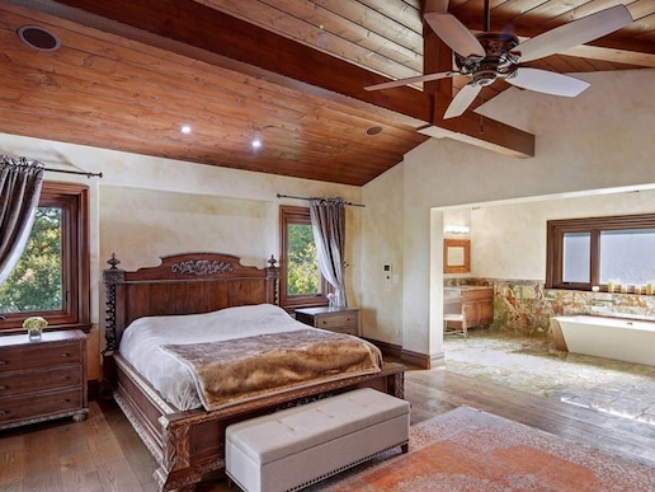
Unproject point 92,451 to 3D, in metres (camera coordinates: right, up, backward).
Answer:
(-1.83, -1.60, -3.24)

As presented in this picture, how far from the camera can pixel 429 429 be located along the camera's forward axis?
11.8 ft

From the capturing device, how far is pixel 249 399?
2979 mm

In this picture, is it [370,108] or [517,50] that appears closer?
[517,50]

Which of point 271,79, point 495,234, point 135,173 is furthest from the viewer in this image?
point 495,234

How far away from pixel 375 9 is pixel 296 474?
133 inches

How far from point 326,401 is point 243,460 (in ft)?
2.67

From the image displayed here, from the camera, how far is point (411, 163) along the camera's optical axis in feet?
18.8

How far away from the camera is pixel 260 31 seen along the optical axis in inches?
94.4

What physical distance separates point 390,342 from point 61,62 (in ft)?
16.9

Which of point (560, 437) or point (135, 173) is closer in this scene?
point (560, 437)

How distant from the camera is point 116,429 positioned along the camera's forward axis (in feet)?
12.0

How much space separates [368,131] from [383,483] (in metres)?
3.84

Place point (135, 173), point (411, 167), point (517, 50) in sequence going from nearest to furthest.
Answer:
point (517, 50) < point (135, 173) < point (411, 167)

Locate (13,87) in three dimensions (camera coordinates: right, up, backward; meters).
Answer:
(-2.54, 1.29, -3.39)

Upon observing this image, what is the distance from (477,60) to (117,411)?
4296 millimetres

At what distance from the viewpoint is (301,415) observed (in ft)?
9.45

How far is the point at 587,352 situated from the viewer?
6.12 m

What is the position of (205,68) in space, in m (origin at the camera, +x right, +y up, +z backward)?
(-1.04, 1.52, -3.52)

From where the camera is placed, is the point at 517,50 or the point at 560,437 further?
the point at 560,437

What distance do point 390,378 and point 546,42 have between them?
294 cm

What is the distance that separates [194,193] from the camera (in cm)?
513

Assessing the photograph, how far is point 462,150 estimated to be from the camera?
5130 mm
